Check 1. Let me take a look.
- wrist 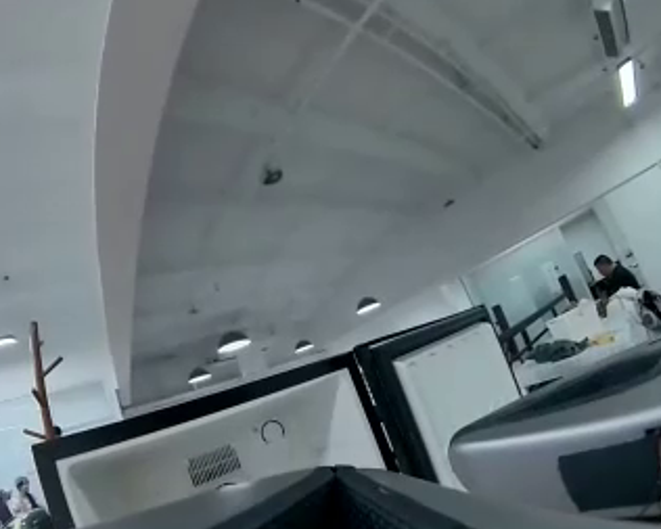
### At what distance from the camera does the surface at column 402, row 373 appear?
0.41m.

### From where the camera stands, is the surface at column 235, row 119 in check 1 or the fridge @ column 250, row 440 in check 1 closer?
The fridge @ column 250, row 440 in check 1.

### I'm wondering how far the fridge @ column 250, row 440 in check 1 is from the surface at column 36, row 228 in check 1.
3.30m.

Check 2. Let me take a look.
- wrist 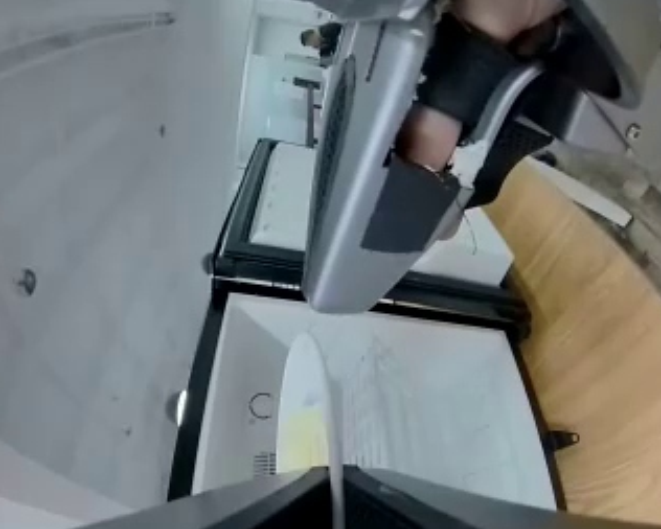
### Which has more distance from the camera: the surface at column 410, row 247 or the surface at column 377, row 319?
The surface at column 377, row 319.

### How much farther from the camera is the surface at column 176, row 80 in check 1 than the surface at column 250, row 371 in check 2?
1.57m.

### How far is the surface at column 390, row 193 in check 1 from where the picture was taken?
4.28m.

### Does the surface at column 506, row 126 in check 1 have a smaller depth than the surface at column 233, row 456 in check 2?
Nope.

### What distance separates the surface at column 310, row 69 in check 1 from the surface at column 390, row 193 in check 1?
2.21m.

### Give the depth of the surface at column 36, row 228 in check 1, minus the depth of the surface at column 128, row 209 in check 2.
-1.36m.

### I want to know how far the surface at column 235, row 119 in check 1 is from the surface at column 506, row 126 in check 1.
3.30m.

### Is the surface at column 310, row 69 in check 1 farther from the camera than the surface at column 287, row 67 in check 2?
Nope.

